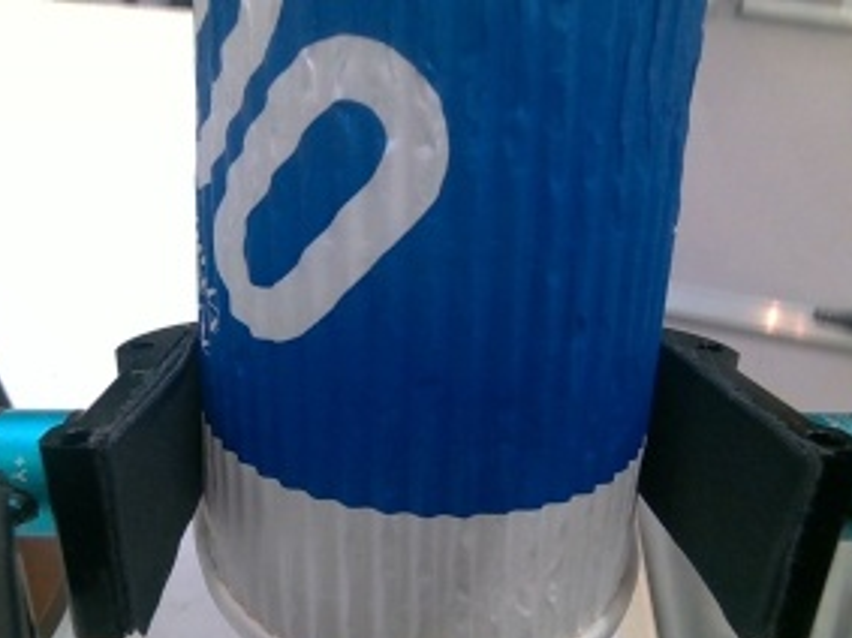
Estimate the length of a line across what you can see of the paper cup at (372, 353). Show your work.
Real span: about 4.9 cm
Edge pixels: (203, 353), (657, 353)
Apparent span = 657 - 203 = 454 px
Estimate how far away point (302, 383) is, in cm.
6.3
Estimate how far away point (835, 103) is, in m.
1.707
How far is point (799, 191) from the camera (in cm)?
137.1
